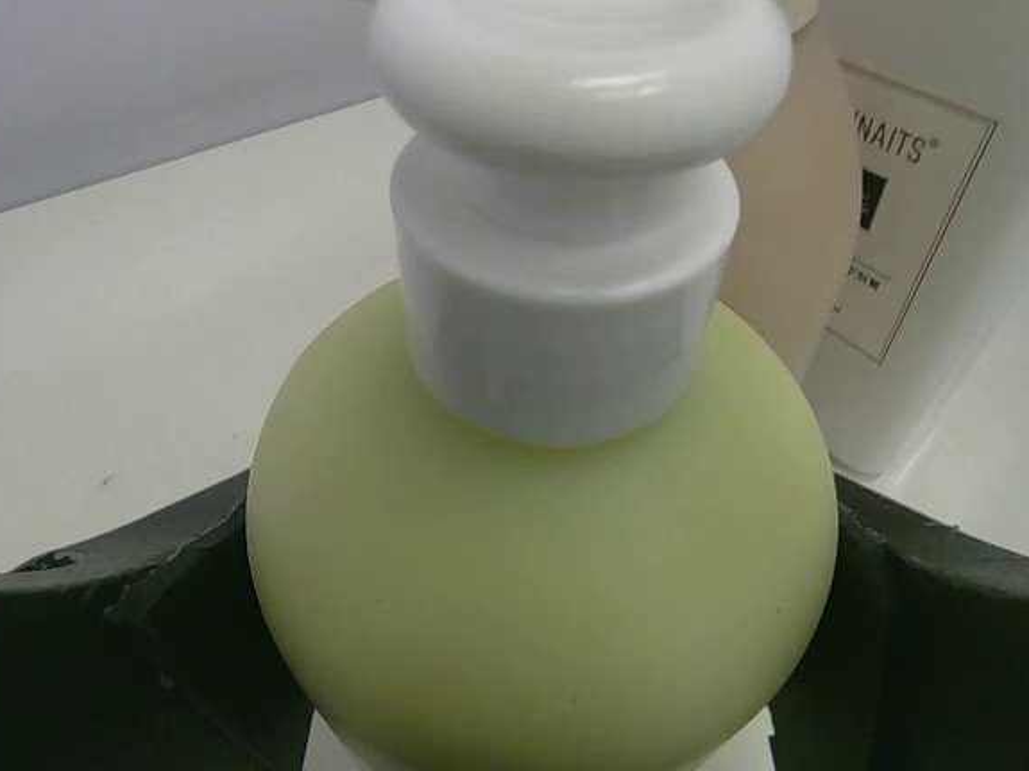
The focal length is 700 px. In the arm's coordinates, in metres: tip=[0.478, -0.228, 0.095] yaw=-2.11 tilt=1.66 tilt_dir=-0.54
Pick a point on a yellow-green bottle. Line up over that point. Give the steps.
Yellow-green bottle: at (530, 575)
Where the gripper would land: (554, 582)
Offset right in the picture ≈ 0.000 m
Offset up in the picture ≈ -0.061 m
Picture right, in the arm's axes = (cos(yaw), sin(yaw)) = (cos(-2.11), sin(-2.11)) = (-0.513, -0.858)
Picture up, in the arm's axes = (-sin(yaw), cos(yaw)) = (0.858, -0.513)
Move = offset right * picture right + offset up * picture up = 0.000 * (-0.513, -0.858) + (-0.061) * (0.858, -0.513) = (-0.052, 0.031) m
New position = tip + move = (0.478, -0.228) + (-0.052, 0.031) = (0.426, -0.197) m
Length of the move = sqrt((-0.052)^2 + 0.031^2) = 0.061 m
Lined up before moving (within 0.02 m)? 0.061 >= 0.02, so no
